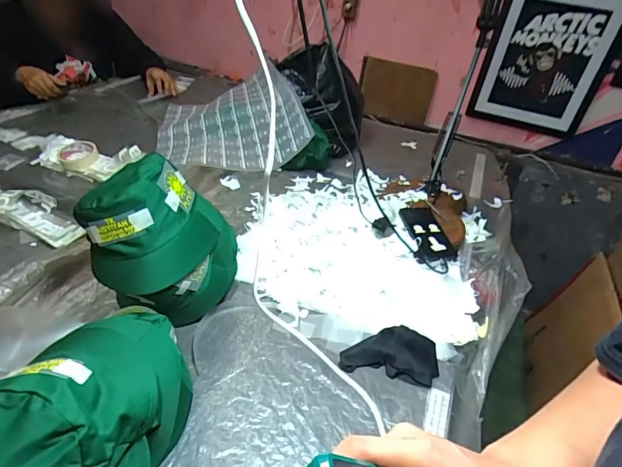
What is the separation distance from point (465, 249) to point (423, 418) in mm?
443

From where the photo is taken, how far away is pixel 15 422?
354 millimetres

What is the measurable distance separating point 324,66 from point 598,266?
1.40m

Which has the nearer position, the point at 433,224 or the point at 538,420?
the point at 538,420

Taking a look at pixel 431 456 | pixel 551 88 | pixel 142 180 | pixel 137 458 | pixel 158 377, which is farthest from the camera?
pixel 551 88

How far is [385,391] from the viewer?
63.3cm

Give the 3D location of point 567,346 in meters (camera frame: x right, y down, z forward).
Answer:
(1.109, 0.486, 1.755)

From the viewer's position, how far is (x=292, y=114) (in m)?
1.17

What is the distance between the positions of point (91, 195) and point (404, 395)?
54.3cm

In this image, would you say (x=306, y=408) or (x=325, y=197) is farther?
(x=325, y=197)

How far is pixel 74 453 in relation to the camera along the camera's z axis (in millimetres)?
359

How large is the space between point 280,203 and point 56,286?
0.47 metres

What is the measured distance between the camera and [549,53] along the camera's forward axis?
1518 mm

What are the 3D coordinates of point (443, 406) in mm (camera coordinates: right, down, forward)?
(202, 264, 621)

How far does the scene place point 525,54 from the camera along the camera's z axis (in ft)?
5.09

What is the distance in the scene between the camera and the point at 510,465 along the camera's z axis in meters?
0.28

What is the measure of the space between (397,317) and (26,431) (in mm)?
583

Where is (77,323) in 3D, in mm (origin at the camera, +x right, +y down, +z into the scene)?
(-381, 146, 663)

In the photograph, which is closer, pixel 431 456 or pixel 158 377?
pixel 431 456

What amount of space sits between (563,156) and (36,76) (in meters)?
1.91

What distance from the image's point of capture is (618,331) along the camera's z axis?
1.077 ft

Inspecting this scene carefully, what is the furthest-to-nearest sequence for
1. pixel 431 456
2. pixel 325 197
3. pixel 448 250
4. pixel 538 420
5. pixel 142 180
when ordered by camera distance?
pixel 325 197
pixel 448 250
pixel 142 180
pixel 538 420
pixel 431 456

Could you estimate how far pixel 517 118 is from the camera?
1686mm
